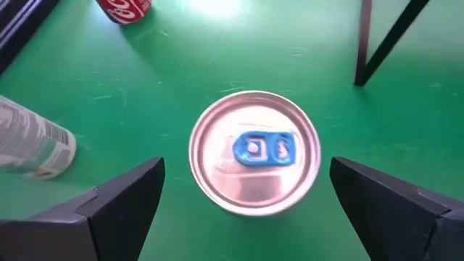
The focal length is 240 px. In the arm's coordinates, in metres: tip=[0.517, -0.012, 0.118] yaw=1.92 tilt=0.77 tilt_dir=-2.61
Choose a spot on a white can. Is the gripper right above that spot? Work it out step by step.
White can: pixel (38, 143)
Going straight down, the gripper lands at: (265, 200)
Offset right in the picture ≈ -0.199 m
Offset up in the picture ≈ 0.045 m
Picture right, in the arm's axes = (cos(yaw), sin(yaw)) = (cos(1.92), sin(1.92)) = (-0.342, 0.940)
Picture up, in the arm's axes = (-sin(yaw), cos(yaw)) = (-0.940, -0.342)
Move = offset right × picture right + offset up × picture up = -0.199 × (-0.342, 0.940) + 0.045 × (-0.940, -0.342) = (0.026, -0.202) m
Target = tip + move = (0.517, -0.012) + (0.026, -0.202) = (0.543, -0.214) m
Length of the move = √(0.026² + (-0.202)²) = 0.204 m
Lined up (within 0.02 m)? 0.204 ≥ 0.02, so no
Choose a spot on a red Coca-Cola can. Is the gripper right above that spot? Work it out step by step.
Red Coca-Cola can: pixel (126, 11)
Going straight down, the gripper lands at: (265, 200)
Offset right in the picture ≈ -0.166 m
Offset up in the picture ≈ 0.238 m
Picture right, in the arm's axes = (cos(yaw), sin(yaw)) = (cos(1.92), sin(1.92)) = (-0.342, 0.940)
Picture up, in the arm's axes = (-sin(yaw), cos(yaw)) = (-0.940, -0.342)
Move = offset right × picture right + offset up × picture up = -0.166 × (-0.342, 0.940) + 0.238 × (-0.940, -0.342) = (-0.167, -0.237) m
Target = tip + move = (0.517, -0.012) + (-0.167, -0.237) = (0.350, -0.249) m
Length of the move = √((-0.167)² + (-0.237)²) = 0.290 m
Lined up (within 0.02 m)? 0.290 ≥ 0.02, so no
